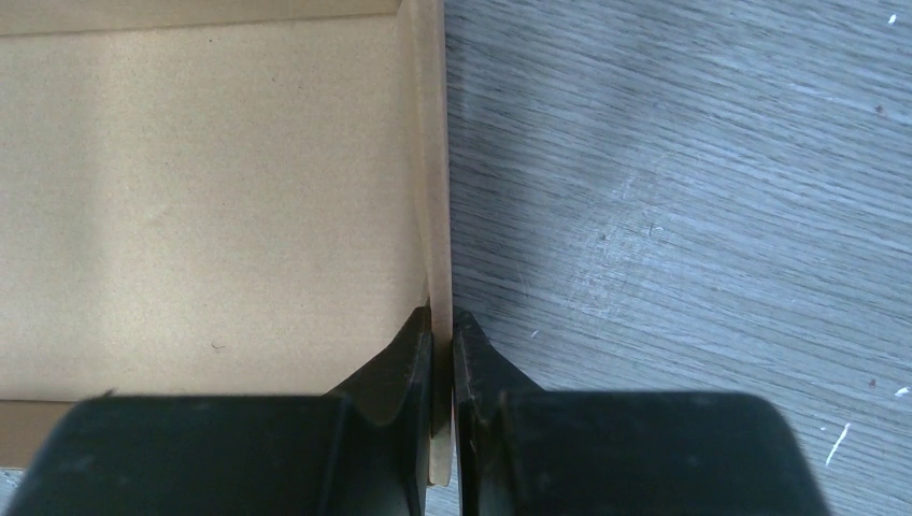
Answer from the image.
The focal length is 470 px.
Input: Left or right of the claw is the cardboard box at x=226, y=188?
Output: From what I can see, left.
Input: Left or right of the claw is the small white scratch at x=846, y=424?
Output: From what I can see, right.
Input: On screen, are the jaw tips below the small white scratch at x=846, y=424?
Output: No.
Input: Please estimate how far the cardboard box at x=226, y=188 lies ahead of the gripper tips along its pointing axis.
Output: About 29 mm.
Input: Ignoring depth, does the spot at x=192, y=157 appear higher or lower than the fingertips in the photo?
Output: The spot at x=192, y=157 is higher in the photo.
